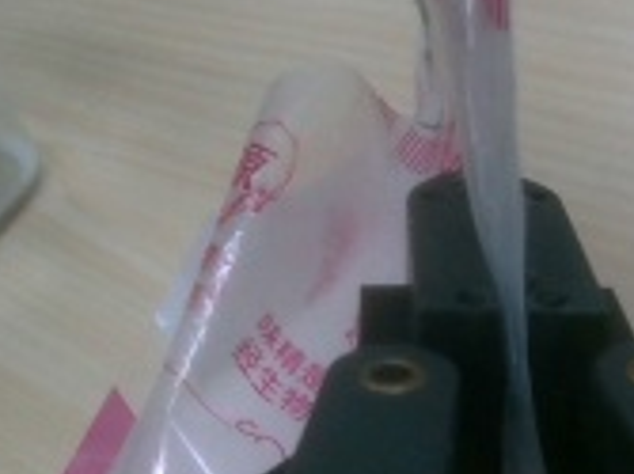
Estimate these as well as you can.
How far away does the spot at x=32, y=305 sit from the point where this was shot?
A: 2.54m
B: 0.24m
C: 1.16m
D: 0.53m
B
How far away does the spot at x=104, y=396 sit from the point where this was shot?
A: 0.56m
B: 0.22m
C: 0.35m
B
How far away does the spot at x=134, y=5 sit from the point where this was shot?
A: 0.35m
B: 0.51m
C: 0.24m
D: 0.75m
A
